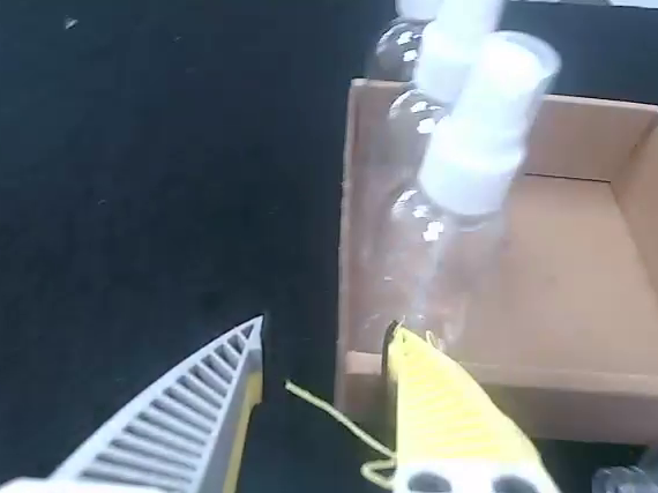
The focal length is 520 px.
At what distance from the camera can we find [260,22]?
1.173ft

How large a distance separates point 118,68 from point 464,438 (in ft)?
1.017

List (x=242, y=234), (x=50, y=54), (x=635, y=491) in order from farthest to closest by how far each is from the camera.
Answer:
(x=50, y=54)
(x=242, y=234)
(x=635, y=491)

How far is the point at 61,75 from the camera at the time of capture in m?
0.311

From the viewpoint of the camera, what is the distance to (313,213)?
0.863 feet

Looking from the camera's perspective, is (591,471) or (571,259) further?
(571,259)

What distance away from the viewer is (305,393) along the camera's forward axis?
21.2 centimetres

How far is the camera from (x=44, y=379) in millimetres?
205

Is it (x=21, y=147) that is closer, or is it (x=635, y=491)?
(x=635, y=491)

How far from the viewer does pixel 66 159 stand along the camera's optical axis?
0.272m

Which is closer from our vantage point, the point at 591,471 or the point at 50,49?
the point at 591,471

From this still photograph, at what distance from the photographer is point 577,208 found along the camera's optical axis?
28.5 centimetres

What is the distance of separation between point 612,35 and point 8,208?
0.401 m

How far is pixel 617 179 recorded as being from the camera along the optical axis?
0.291 meters

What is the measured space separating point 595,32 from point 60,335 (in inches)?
15.35

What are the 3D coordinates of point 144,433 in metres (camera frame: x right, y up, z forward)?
(-0.030, -0.031, 0.087)

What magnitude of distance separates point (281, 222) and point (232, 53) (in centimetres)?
14.1

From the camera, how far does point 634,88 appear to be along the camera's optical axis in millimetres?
343

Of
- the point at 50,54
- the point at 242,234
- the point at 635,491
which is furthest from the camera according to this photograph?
the point at 50,54

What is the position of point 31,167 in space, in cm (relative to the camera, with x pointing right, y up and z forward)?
(-15.3, 4.0, 26.7)

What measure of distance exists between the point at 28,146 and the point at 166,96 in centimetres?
7.9

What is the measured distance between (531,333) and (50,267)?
21.7cm

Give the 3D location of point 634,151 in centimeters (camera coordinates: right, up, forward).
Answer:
(16.0, 5.0, 27.8)
